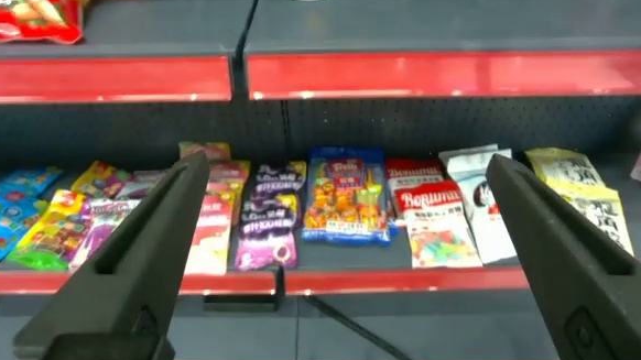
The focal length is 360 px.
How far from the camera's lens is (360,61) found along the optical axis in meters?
0.33

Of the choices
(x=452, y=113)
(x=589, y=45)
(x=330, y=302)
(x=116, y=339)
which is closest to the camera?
(x=116, y=339)

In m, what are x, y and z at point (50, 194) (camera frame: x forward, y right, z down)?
(0.772, -0.579, 0.031)

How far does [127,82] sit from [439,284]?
56.4 centimetres

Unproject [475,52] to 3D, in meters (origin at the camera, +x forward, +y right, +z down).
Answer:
(0.331, 0.143, -0.118)

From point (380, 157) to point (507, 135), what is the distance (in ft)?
0.93

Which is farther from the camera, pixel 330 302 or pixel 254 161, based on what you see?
pixel 330 302

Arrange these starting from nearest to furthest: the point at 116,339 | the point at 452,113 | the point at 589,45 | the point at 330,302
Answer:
1. the point at 116,339
2. the point at 589,45
3. the point at 452,113
4. the point at 330,302

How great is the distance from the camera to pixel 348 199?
68.8 centimetres

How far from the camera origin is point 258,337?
0.92 metres

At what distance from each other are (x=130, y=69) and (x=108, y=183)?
51.8 cm

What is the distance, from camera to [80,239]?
2.213 feet

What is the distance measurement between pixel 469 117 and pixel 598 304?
73.1cm

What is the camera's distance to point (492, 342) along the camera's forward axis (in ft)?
2.99

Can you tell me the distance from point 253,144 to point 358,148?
228mm

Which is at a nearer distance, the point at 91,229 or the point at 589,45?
the point at 589,45

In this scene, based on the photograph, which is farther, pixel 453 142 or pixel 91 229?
pixel 453 142

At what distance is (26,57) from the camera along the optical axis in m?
0.33

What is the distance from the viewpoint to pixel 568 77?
33.7 cm

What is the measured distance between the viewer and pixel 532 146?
0.81 m

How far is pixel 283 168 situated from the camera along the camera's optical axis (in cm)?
76.3

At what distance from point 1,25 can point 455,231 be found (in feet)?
2.19

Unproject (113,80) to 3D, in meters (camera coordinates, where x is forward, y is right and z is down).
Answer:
(0.343, -0.196, -0.094)
